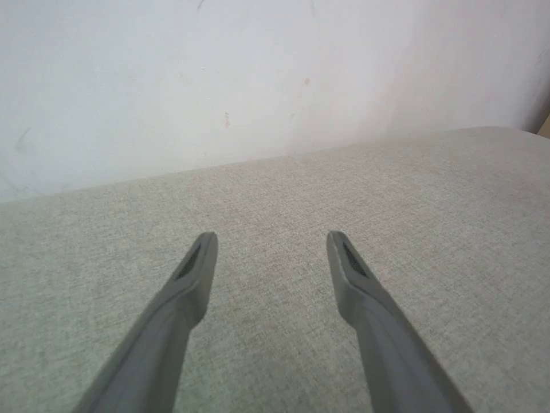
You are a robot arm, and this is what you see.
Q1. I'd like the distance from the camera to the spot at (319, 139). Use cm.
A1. 47.6 cm

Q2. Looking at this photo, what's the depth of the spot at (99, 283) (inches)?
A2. 5.9 in

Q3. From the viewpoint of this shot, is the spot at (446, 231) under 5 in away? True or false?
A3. false

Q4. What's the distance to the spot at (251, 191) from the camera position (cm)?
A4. 22.7 cm

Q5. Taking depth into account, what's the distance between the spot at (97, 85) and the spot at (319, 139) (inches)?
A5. 12.6 in

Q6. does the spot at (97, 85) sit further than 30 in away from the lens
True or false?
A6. false

